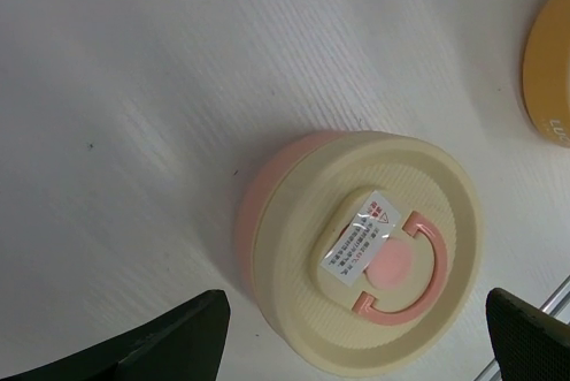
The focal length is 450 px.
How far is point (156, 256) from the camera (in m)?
0.22
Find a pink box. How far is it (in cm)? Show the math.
Pixel: (363, 267)
Edge pixels: (355, 376), (361, 133)
Size in pixels = √((361 - 355)² + (376 - 133)²) = 243 px
Real size ≈ 11.2 cm
Depth = focal length × real size / size in pixels = 450 × 11.2 / 243 = 20.7 cm
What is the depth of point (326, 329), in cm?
20.6
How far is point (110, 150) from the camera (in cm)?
19.6
